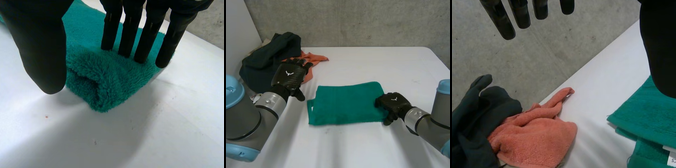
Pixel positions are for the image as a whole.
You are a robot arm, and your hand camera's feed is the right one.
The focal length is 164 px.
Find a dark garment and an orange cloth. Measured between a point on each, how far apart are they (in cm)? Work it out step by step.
Dark garment: pixel (467, 128), depth ≈ 29.5 cm
Orange cloth: pixel (534, 137), depth ≈ 28.3 cm
Gap in the image plane ≈ 12.5 cm
Depth gap = 29.5 - 28.3 = 1.2 cm
Distance = sqrt(gap in the image plane^2 + depth gap^2) = sqrt(12.5^2 + 1.2^2) = 12.6 cm
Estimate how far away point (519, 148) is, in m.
0.259
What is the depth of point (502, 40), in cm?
62.7
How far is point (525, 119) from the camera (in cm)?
35.6
